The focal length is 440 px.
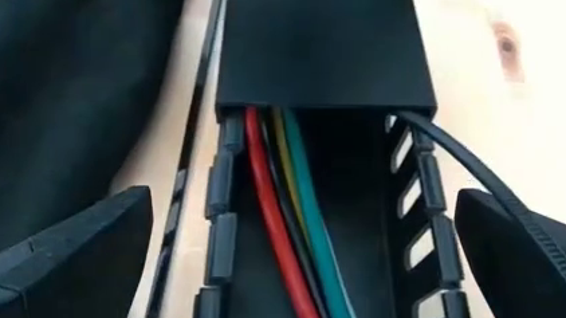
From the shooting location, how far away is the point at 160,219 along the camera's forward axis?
137mm

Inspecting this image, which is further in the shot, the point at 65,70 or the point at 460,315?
the point at 65,70

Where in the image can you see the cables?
(291, 224)

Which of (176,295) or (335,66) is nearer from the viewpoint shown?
(335,66)

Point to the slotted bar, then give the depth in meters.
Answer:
[321, 294], 0.111 meters

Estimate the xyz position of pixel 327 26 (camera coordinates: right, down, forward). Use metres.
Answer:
(0.011, -0.034, 0.109)

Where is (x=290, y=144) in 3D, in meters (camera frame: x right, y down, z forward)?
(0.002, -0.004, 0.121)

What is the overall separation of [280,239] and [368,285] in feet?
0.100

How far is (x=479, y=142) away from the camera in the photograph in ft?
0.500

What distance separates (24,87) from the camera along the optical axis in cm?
14.3

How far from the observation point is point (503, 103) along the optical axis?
160 mm

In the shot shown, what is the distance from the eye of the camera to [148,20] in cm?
16.0

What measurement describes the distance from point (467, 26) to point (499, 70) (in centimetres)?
2.5

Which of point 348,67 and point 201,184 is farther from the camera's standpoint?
point 201,184

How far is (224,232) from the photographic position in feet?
0.287

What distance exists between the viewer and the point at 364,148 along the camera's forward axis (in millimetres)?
141

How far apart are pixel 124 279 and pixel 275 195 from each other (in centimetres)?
4.5

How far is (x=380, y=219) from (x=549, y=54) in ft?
0.344

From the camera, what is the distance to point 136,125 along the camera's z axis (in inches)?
5.70
